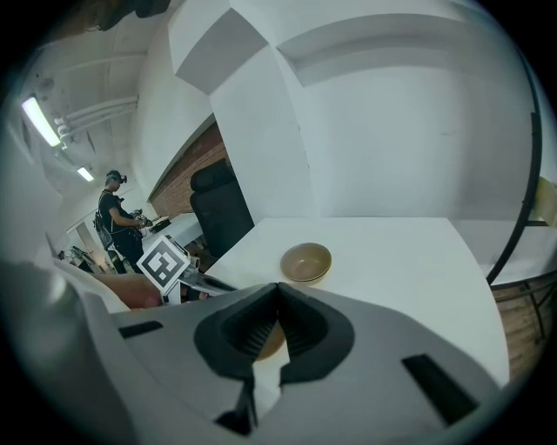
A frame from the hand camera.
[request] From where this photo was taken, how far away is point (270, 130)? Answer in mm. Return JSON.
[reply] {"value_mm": 446}
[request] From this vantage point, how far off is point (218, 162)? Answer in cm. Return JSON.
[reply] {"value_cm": 81}
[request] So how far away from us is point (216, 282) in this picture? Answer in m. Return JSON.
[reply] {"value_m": 0.24}
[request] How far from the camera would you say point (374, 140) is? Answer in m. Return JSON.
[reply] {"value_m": 0.42}
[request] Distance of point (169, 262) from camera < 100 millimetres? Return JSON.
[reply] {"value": false}
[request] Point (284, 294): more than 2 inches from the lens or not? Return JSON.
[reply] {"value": true}
